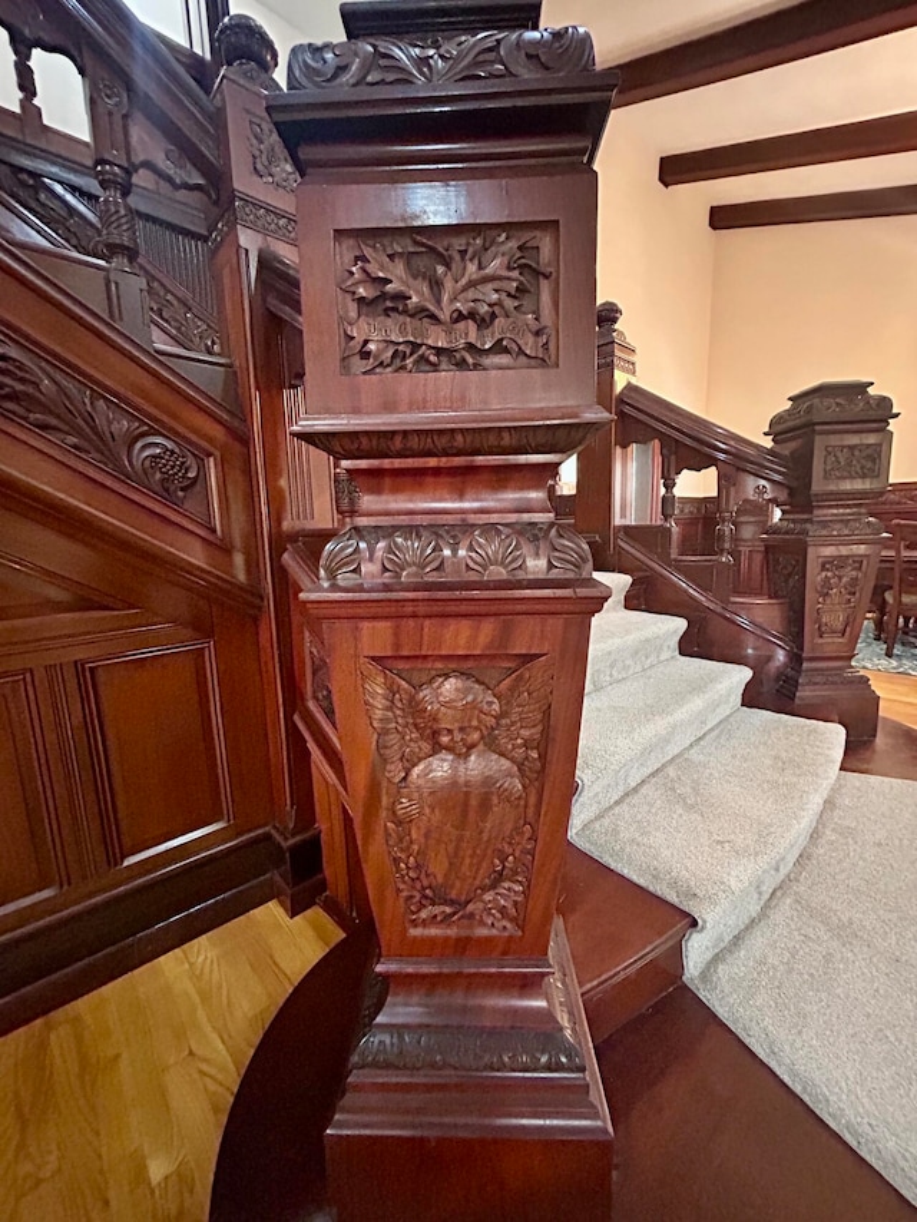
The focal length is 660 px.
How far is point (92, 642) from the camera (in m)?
1.532
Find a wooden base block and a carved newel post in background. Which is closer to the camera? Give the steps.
Wooden base block: at (469, 1158), depth ≈ 99.1 cm
Carved newel post in background: at (830, 540), depth ≈ 227.9 cm
Comparison: 99.1 < 227.9
Closer to the camera: wooden base block
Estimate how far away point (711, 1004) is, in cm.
133.9
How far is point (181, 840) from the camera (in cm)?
170.9
